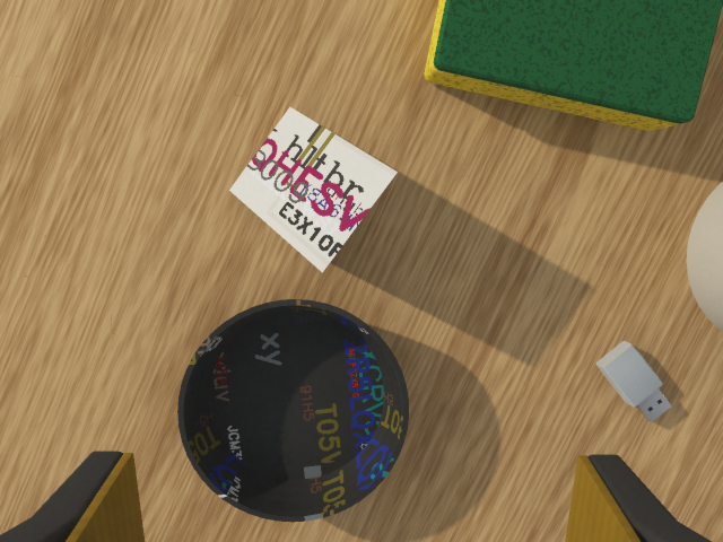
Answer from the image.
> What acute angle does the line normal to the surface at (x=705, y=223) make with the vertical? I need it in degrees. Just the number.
90
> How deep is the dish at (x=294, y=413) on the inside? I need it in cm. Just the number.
2.0
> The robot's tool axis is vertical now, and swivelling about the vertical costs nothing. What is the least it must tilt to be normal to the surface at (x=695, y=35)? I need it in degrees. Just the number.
0
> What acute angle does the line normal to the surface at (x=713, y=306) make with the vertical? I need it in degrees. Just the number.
90
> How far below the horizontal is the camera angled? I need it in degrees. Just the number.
83
